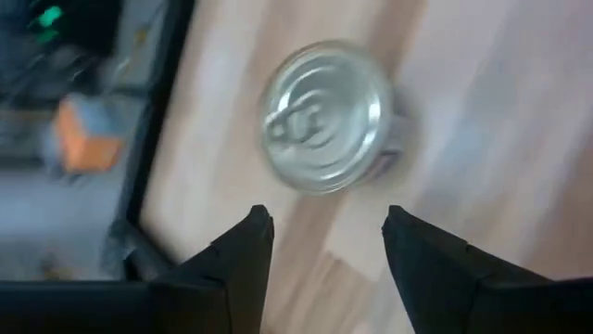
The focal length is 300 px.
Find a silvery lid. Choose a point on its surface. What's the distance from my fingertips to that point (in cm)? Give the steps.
Where the fingertips would meet: pixel (327, 222), depth ~ 11.0 cm
Silvery lid: pixel (326, 101), depth ~ 16.4 cm
Ahead = object depth - fingertip depth = 16.4 - 11.0 = 5.4 cm
Right of the fingertips ~ 0.5 cm
Down from the fingertips ~ -5.6 cm
Total distance = sqrt(ahead**2 + right**2 + down**2) = sqrt(5.4**2 + 0.5**2 + (-5.6)**2) = 7.8 cm
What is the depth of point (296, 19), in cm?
22.8
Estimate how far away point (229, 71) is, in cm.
26.8
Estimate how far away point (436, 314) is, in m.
0.071
